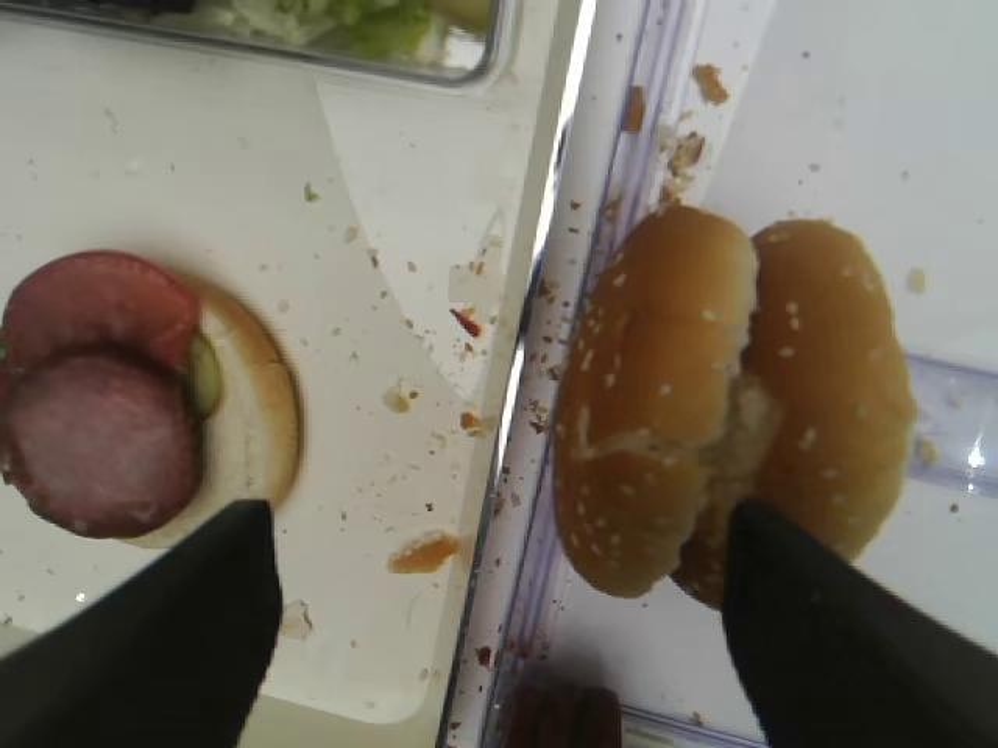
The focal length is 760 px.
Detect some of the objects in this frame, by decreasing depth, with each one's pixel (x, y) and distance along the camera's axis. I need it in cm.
1. round bread bun: [251, 438], 22.7 cm
2. white tray: [384, 232], 22.1 cm
3. dark red object: [100, 444], 21.4 cm
4. dark red object: [89, 298], 21.0 cm
5. dark red object: [562, 716], 21.0 cm
6. green lettuce: [392, 31], 19.8 cm
7. clear plastic container: [870, 119], 19.7 cm
8. round bread bun: [651, 371], 14.1 cm
9. sesame seed bun: [710, 368], 13.9 cm
10. round bread bun: [824, 346], 13.7 cm

